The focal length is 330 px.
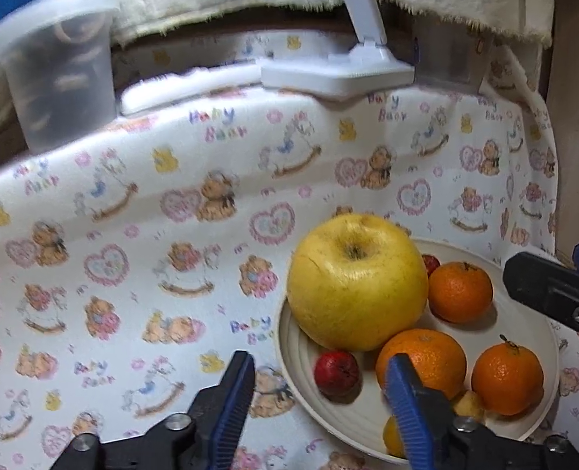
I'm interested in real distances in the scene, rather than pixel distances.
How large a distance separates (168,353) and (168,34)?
28.4 cm

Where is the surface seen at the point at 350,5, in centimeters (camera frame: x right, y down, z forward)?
(4.7, -20.4, 23.6)

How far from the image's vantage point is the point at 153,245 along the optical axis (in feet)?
0.742

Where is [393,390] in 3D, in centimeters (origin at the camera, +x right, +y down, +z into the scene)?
(3.5, 5.3, 10.0)

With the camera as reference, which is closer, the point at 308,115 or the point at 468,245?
the point at 308,115

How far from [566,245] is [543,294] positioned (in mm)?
318

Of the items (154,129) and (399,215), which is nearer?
(154,129)

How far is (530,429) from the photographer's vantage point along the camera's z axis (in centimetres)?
11.5

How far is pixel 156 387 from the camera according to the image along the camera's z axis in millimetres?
190

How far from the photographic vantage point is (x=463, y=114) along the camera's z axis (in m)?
0.268

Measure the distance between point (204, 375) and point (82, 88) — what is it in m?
0.212

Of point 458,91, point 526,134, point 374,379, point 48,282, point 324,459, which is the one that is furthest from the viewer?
point 526,134

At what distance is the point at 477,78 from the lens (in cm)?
27.2

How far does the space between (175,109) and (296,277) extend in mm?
141

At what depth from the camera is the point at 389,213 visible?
28.3cm

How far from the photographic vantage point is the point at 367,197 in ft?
0.894

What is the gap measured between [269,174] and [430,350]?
0.520 ft

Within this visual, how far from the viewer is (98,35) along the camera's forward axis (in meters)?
0.170

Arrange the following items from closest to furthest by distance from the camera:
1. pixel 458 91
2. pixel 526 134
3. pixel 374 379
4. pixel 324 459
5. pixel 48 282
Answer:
pixel 324 459
pixel 374 379
pixel 48 282
pixel 458 91
pixel 526 134

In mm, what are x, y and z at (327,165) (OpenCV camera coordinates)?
(29, -53, 247)

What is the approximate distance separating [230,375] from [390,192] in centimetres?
22.6

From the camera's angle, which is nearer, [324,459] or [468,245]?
[324,459]

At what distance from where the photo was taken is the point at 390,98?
241mm
